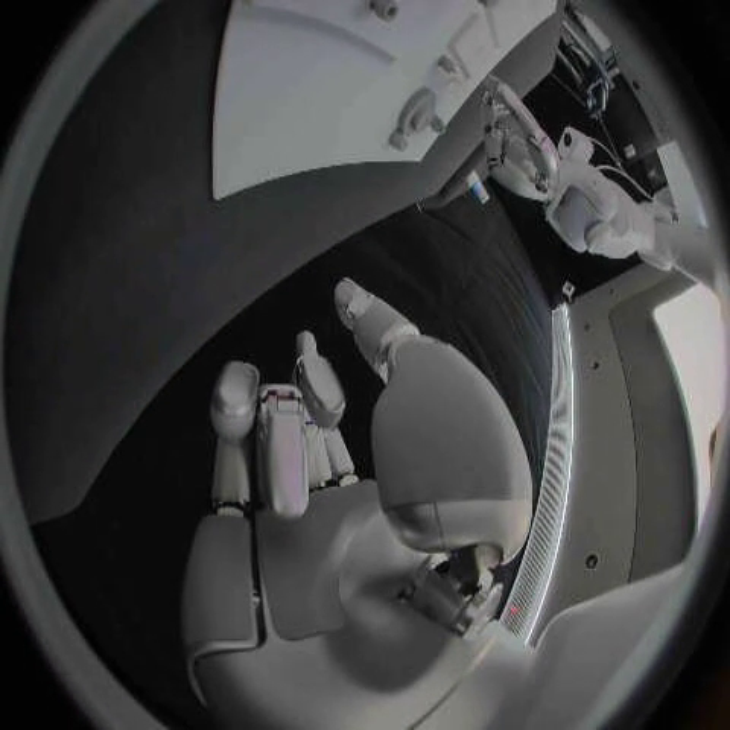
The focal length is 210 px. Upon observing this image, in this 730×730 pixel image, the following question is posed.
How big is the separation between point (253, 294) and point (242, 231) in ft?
0.377

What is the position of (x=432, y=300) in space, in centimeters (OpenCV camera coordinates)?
(34.7, -24.0, 91.2)

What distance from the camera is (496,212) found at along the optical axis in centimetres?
174.8

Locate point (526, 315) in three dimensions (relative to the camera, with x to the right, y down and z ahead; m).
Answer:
(1.452, -0.335, 1.400)

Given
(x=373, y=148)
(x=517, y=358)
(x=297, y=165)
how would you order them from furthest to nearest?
(x=517, y=358)
(x=373, y=148)
(x=297, y=165)

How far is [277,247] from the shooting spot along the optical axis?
24.3 cm

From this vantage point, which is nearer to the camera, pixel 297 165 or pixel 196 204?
pixel 196 204

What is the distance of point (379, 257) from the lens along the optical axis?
85.5cm

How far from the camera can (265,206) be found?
17.1cm

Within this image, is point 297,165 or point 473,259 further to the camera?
point 473,259

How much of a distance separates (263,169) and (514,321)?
1.675 meters

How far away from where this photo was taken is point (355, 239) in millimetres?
821

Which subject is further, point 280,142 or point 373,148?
point 373,148

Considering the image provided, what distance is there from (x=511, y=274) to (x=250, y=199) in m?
2.037

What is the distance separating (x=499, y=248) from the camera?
1491mm

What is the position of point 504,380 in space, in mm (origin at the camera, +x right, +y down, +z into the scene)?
(833, 78, 1001)

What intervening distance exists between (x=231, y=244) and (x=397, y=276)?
78.8 centimetres

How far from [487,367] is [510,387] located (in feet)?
0.803

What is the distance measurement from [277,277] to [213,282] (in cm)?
12.7

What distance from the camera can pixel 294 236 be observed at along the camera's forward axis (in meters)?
0.255

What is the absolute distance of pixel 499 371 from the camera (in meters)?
1.002

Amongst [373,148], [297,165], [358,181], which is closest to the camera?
[297,165]

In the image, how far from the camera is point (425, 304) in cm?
88.2
